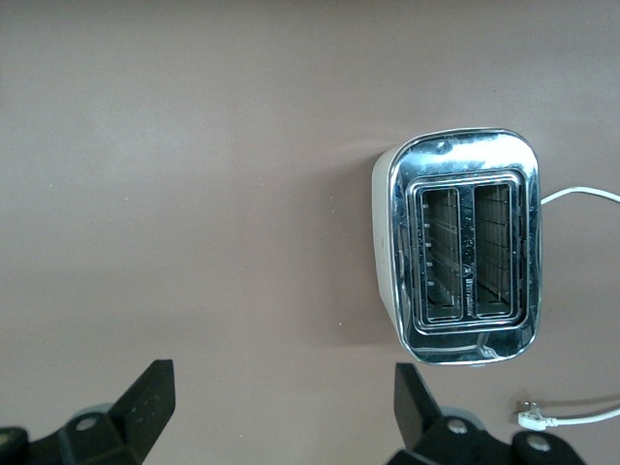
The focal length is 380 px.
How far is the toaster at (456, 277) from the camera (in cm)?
39.8
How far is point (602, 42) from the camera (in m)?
0.514
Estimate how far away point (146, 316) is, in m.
0.596
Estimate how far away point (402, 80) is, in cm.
53.1
